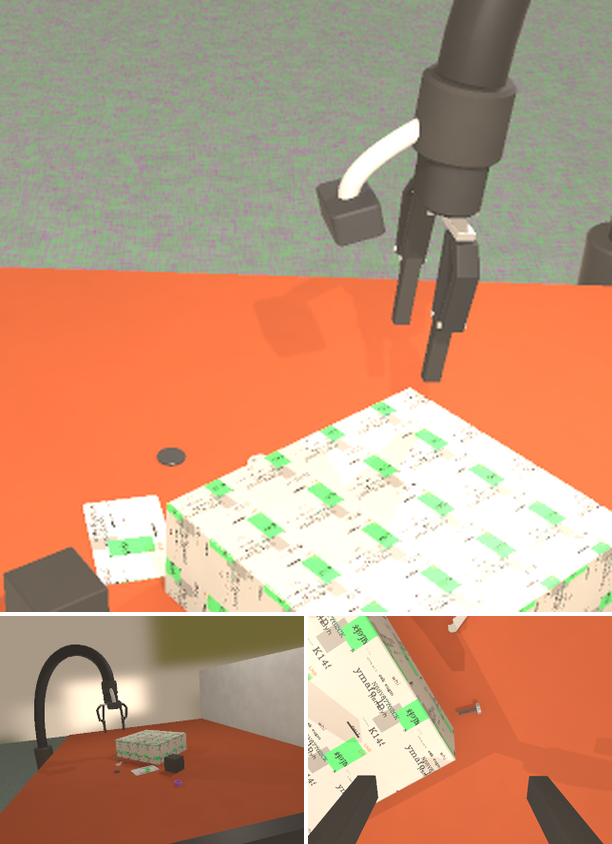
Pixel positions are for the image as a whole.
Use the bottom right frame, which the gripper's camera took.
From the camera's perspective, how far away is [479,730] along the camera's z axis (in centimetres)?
21.8

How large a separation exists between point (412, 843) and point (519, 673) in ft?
0.642

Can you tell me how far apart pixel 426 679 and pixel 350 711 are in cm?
8.4

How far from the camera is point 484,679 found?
0.676ft

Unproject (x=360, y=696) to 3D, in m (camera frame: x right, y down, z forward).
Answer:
(-0.055, -0.018, 0.131)

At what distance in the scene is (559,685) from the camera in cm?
21.0

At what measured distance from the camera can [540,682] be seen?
209 millimetres

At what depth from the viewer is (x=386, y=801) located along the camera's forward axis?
0.233 meters

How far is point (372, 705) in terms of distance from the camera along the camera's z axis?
13.3 cm

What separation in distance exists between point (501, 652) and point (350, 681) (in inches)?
4.86

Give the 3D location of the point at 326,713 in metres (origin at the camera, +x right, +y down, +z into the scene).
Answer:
(-0.075, -0.009, 0.133)

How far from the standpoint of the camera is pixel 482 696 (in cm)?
21.0

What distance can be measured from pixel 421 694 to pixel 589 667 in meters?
0.146

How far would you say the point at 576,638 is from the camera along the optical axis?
0.659 feet

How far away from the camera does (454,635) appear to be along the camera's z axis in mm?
196

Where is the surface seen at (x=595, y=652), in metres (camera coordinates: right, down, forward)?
(0.111, -0.064, 0.205)

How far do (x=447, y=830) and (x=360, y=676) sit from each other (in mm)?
179
